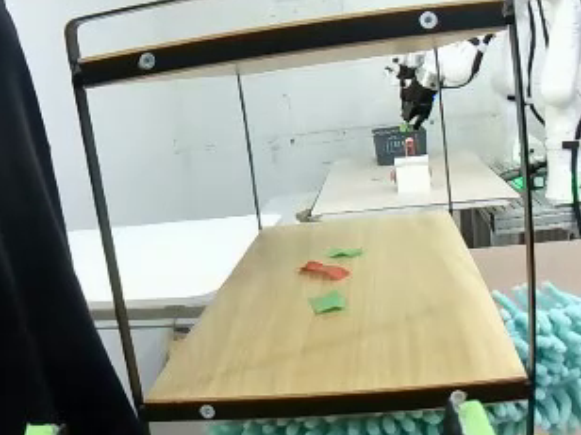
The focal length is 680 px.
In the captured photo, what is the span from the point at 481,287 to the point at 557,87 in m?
1.722

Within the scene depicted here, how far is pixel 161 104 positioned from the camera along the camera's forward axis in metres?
3.315

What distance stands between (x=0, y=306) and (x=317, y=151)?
304.4 centimetres

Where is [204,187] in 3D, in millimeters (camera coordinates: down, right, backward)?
(-161, -447, -3547)

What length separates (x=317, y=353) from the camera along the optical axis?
1.235 ft

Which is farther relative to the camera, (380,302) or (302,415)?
(380,302)

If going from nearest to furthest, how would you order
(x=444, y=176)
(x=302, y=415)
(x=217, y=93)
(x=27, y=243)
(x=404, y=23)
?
(x=404, y=23) → (x=302, y=415) → (x=27, y=243) → (x=444, y=176) → (x=217, y=93)

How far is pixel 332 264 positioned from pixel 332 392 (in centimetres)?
22.1

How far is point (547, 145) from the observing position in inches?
78.97

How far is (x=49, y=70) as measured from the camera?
2.188 meters

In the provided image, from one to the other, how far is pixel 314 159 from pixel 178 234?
2.003m

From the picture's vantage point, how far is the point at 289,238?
0.655 meters

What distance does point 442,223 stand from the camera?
24.99 inches

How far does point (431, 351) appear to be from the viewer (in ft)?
1.179

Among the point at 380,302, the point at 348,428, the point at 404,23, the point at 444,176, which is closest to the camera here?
the point at 404,23

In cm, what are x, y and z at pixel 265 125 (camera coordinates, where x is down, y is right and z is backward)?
(-47.4, -12.5, -346.2)

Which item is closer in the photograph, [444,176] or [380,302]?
[380,302]

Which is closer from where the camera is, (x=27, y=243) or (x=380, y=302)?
(x=380, y=302)

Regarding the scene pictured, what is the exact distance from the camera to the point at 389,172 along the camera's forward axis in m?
2.379

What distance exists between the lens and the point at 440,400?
322 mm

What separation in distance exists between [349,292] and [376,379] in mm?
139

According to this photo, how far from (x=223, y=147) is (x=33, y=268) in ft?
9.818

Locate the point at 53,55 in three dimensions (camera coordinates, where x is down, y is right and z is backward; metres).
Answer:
(-0.572, -0.809, -2.217)
